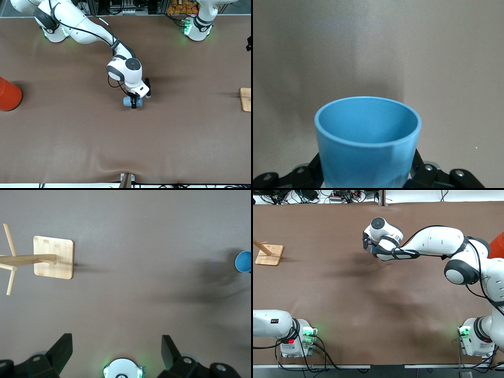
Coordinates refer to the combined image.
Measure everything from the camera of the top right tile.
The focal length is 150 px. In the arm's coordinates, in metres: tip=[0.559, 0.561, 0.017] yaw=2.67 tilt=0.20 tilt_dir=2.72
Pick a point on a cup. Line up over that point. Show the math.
Cup: pixel (366, 145)
Where the gripper would land: (367, 143)
Error right in the image ≈ -0.011 m
Error up in the image ≈ 0.038 m
Image right, in the arm's axes = (cos(yaw), sin(yaw)) = (cos(2.67), sin(2.67)) = (-0.891, 0.454)
Image up, in the arm's axes = (-sin(yaw), cos(yaw)) = (-0.454, -0.891)
Move = error right · image right + error up · image up = -0.011 · (-0.891, 0.454) + 0.038 · (-0.454, -0.891) = (-0.007, -0.039) m
New position = tip + move = (0.559, 0.561) + (-0.007, -0.039) = (0.552, 0.522) m
Distance to move = √((-0.007)² + (-0.039)²) = 0.040 m
Lined up before the move (within 0.02 m)? 0.040 ≥ 0.02, so no
